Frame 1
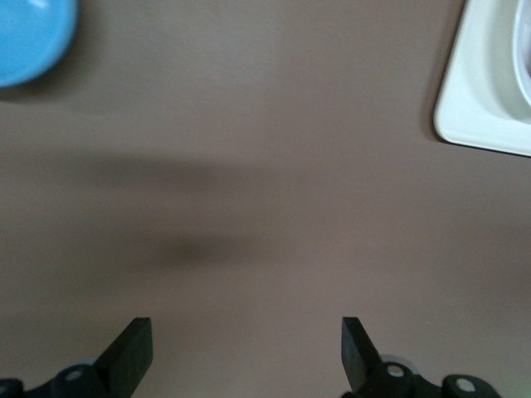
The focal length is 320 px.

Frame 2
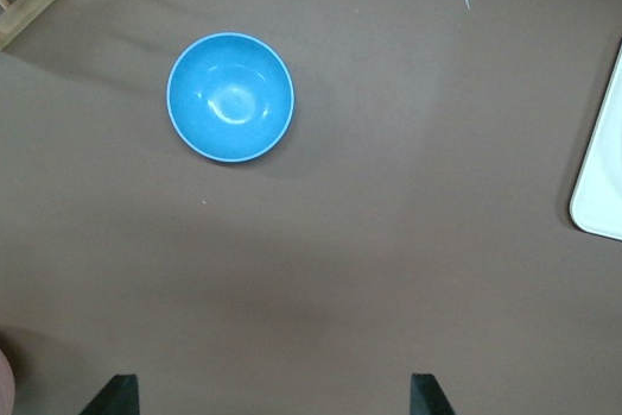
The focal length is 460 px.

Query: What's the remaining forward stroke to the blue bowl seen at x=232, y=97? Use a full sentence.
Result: Measured along the approach axis, the fingertips are short of the blue bowl seen at x=232, y=97 by 0.373 m.
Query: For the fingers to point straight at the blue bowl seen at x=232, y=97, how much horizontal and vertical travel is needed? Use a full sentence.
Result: To center the blue bowl seen at x=232, y=97 on the tool axis, the gripper moves 0.074 m left and 0.158 m up.
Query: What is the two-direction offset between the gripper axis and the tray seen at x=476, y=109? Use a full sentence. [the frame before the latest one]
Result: To aim the arm at the tray seen at x=476, y=109, jog it 0.267 m right and 0.157 m up.
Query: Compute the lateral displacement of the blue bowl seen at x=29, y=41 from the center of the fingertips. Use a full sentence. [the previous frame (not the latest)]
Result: The lateral move that lines the hand up with the blue bowl seen at x=29, y=41 is 0.173 m left.
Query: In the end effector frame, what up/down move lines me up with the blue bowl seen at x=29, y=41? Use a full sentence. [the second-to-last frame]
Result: Relative to where the jaws point in the wrist view, the blue bowl seen at x=29, y=41 is 0.178 m up.
